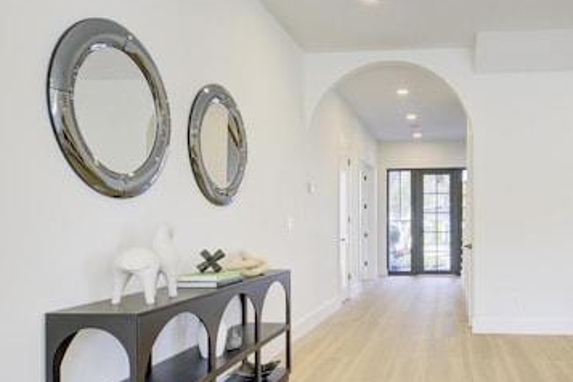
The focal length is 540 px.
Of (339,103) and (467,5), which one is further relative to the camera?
(339,103)

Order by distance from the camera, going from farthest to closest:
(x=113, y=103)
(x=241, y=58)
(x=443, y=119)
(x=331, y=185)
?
(x=443, y=119), (x=331, y=185), (x=241, y=58), (x=113, y=103)

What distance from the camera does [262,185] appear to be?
425 cm

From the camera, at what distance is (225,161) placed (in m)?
3.48

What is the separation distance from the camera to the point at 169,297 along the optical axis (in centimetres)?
233

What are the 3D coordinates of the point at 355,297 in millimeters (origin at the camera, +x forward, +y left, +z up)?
(7920, -1036, -1584)

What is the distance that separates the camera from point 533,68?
503 cm

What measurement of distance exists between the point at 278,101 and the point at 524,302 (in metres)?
3.05

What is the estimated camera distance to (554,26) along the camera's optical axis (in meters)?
4.53

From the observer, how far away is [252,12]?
4040mm

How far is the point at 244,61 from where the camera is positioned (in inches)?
153

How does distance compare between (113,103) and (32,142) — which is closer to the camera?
(32,142)

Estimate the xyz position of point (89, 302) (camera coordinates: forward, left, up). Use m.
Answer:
(2.15, 0.74, -0.43)

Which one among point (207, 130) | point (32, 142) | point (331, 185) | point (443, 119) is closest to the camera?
point (32, 142)

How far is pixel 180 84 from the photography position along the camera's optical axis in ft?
9.66

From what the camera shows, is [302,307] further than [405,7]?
Yes

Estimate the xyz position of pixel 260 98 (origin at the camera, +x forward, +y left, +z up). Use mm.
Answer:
(4226, 184, 706)

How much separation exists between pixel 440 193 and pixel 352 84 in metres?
5.05

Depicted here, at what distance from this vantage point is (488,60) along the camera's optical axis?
500cm

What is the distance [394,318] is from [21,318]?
4.85 metres

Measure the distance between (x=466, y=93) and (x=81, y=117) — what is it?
4.10 meters

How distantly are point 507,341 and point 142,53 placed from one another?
4.01m

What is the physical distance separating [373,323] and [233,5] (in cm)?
366
